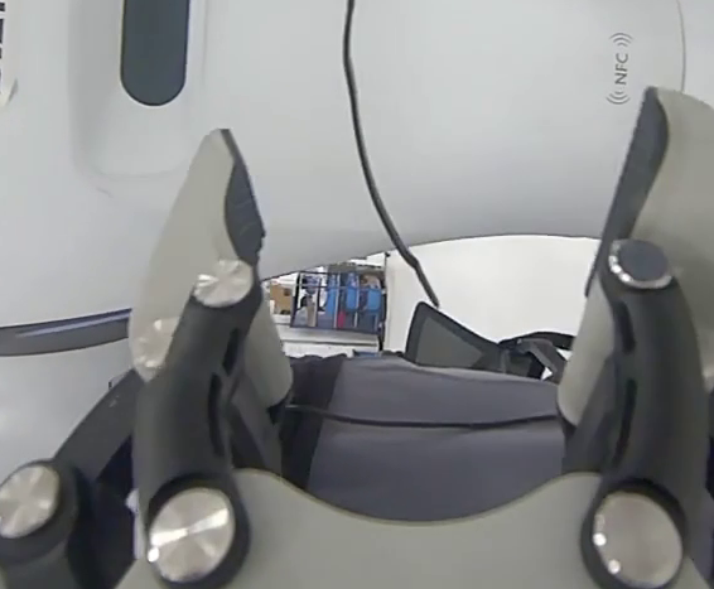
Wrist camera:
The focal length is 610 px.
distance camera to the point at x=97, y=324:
28.7 centimetres
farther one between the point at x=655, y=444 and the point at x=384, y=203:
the point at x=384, y=203
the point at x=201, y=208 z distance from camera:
10.8 centimetres
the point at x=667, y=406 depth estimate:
7.2 centimetres
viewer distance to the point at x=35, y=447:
32.4 centimetres
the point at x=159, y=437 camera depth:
7.7 centimetres
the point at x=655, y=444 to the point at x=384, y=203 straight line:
23.5 centimetres
